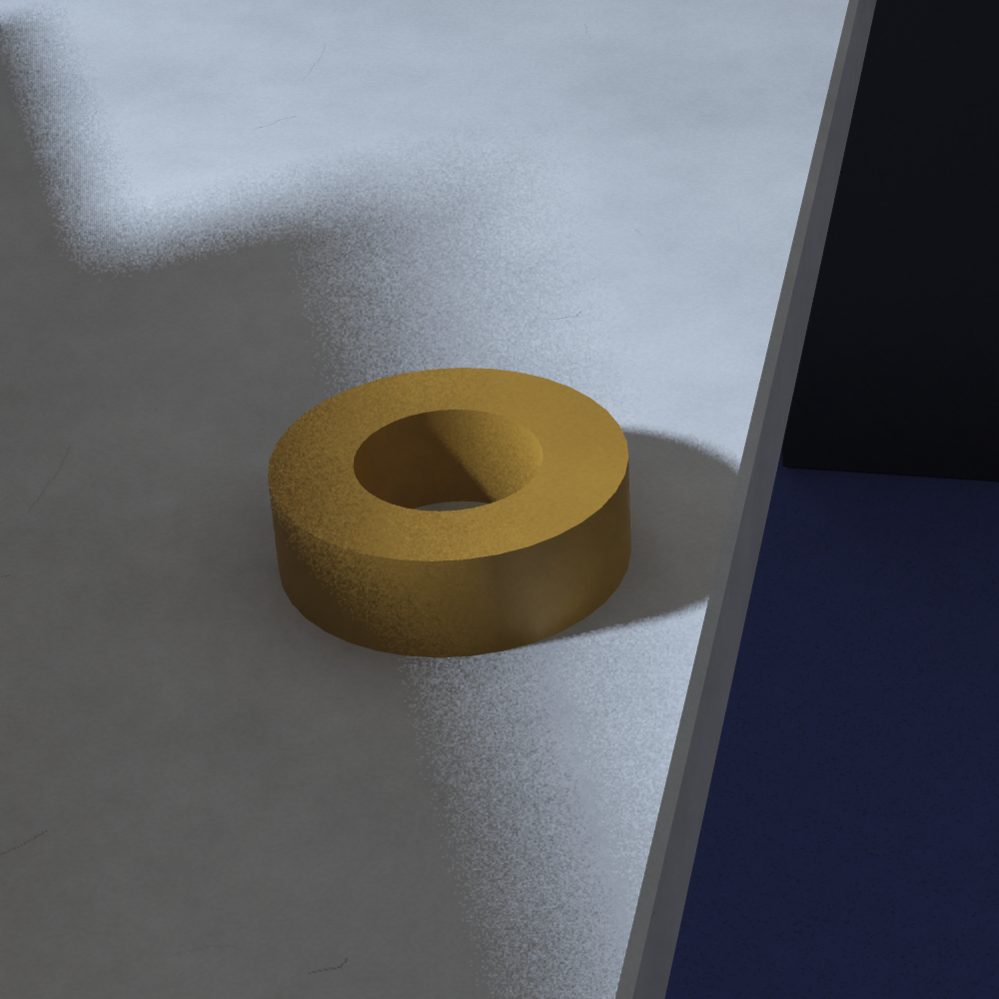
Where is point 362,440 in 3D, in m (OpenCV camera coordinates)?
(-0.023, -0.010, 0.443)

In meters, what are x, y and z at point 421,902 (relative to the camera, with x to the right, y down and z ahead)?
(-0.011, 0.058, 0.373)

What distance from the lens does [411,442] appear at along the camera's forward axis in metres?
0.452

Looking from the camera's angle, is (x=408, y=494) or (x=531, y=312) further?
(x=531, y=312)

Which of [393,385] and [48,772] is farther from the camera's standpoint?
[393,385]

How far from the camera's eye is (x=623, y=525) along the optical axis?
43.4 cm

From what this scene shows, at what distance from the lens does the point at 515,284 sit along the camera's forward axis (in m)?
0.527

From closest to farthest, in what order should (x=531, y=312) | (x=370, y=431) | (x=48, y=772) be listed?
1. (x=48, y=772)
2. (x=370, y=431)
3. (x=531, y=312)

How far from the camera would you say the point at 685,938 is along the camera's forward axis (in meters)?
1.485

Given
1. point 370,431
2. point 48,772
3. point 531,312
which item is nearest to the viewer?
point 48,772

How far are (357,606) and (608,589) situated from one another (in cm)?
4.3

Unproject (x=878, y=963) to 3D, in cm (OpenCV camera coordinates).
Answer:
(21.3, 26.1, 146.0)

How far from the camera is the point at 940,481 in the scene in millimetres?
1871

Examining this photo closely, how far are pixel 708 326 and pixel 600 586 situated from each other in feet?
0.314

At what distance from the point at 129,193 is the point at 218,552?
0.480 ft

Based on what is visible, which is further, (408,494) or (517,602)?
(408,494)

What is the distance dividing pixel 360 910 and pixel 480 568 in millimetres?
65

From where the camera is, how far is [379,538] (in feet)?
1.370

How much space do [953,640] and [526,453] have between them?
1301 millimetres

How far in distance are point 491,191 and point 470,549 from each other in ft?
0.548

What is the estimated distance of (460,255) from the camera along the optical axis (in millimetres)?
539

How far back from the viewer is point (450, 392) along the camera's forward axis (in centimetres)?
45.5

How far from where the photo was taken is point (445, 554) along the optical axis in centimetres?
41.3
